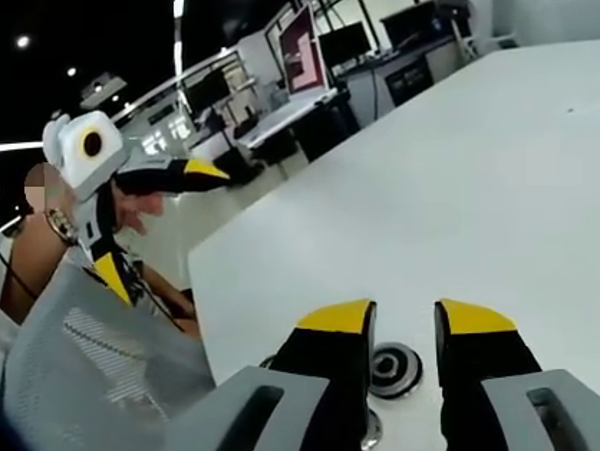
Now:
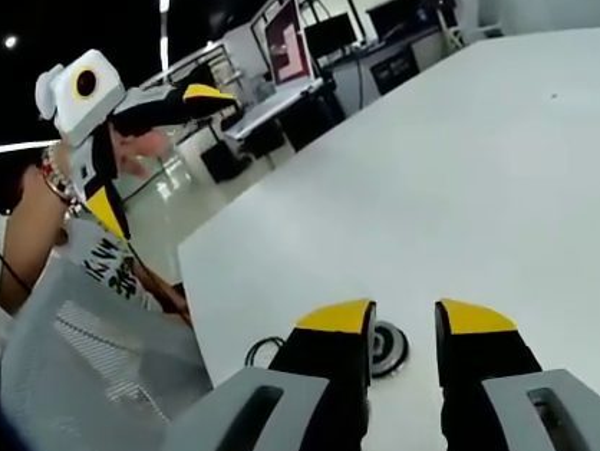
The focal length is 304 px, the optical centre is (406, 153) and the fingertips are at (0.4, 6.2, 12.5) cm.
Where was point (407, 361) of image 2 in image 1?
[420, 383]
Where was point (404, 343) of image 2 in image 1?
[418, 365]
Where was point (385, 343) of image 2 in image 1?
[399, 365]
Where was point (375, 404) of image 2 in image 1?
[386, 422]
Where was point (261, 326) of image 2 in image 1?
[272, 340]
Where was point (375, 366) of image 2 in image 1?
[388, 387]
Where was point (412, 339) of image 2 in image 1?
[424, 358]
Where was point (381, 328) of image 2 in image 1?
[394, 349]
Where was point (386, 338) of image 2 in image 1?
[400, 360]
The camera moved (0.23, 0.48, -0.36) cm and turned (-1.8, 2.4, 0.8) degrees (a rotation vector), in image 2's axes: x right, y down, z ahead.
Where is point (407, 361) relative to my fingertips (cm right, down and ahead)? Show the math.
In image 1: (420, 383)
Lens distortion: too large to triangulate
Depth ≈ 17.3 cm
Right of the camera ≈ 0.0 cm
Down from the camera ≈ 14.2 cm
Offset = (right, down, depth) - fingertips = (0.0, 14.2, 17.3) - (0.4, 6.2, 12.5) = (-0.4, 8.0, 4.8) cm
Would the fingertips close on that exact spot? no
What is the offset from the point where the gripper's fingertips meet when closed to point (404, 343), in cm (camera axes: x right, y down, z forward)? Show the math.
In image 1: (418, 365)
Lens distortion: too large to triangulate
Depth ≈ 17.4 cm
Right of the camera ≈ -0.1 cm
Down from the camera ≈ 12.7 cm
Offset = (right, down, depth) - fingertips = (-0.1, 12.7, 17.4) - (0.4, 6.2, 12.5) = (-0.5, 6.5, 4.9) cm
Would the fingertips close on that exact spot? no
